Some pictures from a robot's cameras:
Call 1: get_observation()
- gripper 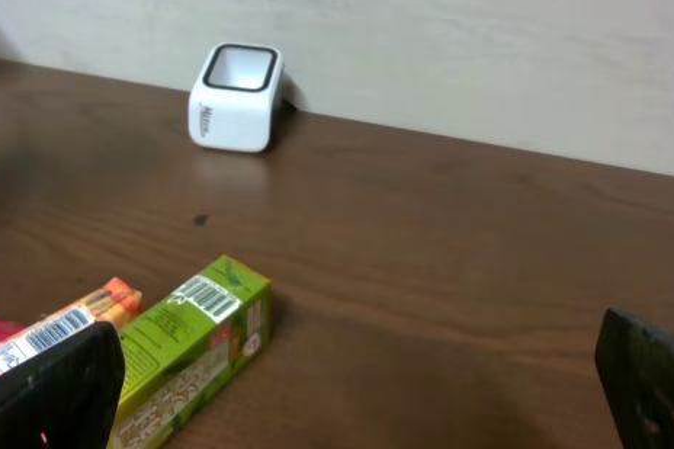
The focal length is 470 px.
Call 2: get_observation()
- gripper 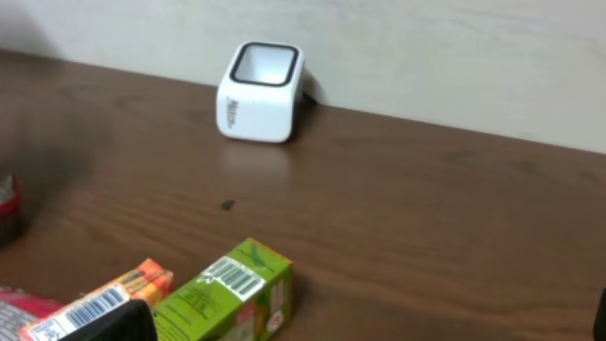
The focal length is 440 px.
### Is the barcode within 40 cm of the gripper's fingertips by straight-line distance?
yep

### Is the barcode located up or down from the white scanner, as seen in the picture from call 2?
down

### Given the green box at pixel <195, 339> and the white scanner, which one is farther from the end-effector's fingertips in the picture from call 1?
the white scanner

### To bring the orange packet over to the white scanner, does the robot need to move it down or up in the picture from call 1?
up

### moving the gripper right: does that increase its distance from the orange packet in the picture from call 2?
yep

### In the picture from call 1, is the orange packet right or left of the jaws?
left

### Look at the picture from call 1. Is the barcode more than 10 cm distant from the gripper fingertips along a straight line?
yep

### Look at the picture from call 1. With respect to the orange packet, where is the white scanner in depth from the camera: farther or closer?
farther

